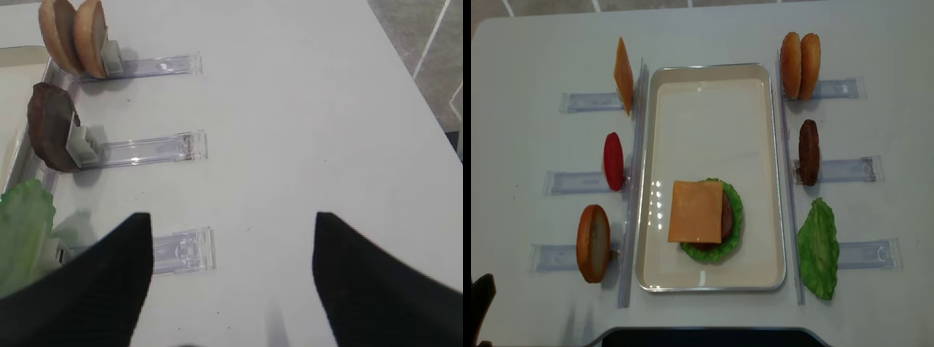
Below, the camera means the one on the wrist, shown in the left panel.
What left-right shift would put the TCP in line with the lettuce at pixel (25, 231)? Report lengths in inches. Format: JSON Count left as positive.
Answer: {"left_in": 6.3}
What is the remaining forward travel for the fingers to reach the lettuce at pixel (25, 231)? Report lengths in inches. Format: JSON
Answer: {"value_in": 5.3}
